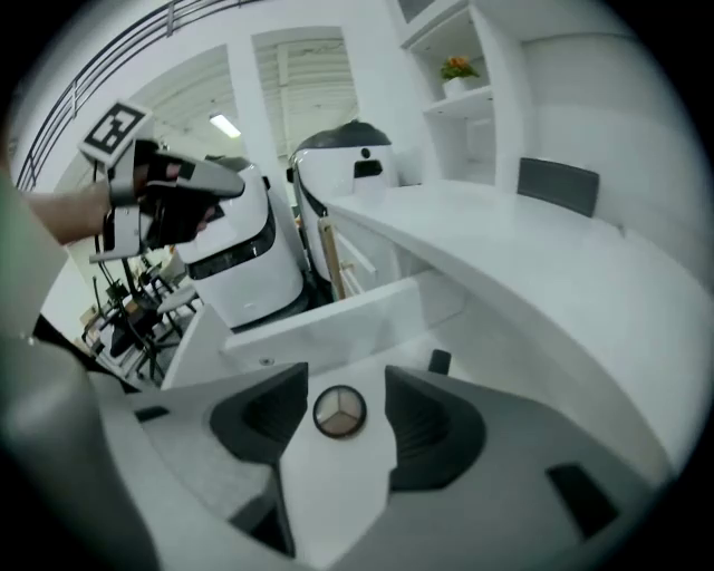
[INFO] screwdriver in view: N.
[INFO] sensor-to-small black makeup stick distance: 0.135 meters.
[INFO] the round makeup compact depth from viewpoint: 0.134 meters.
